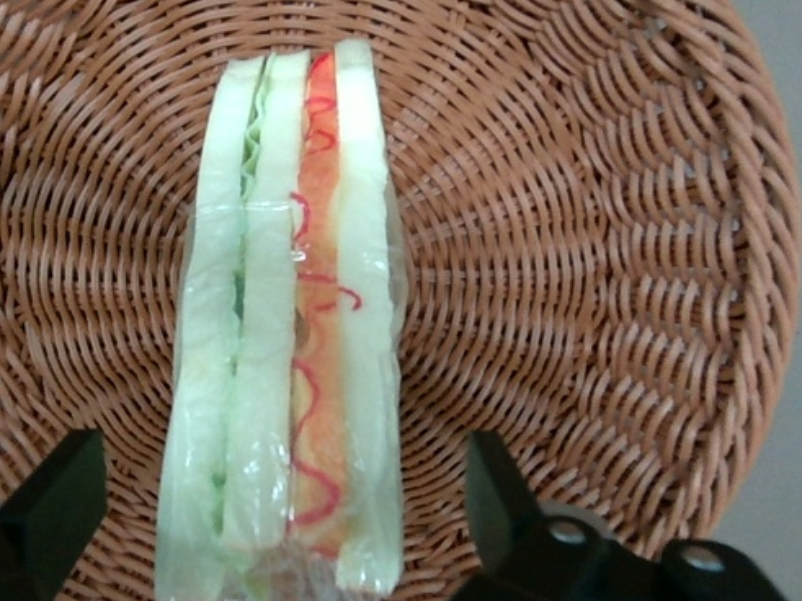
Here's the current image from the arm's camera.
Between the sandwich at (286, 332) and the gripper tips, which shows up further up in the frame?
The sandwich at (286, 332)
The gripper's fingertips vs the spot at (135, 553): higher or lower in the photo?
Higher
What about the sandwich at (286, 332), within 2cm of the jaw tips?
Nope
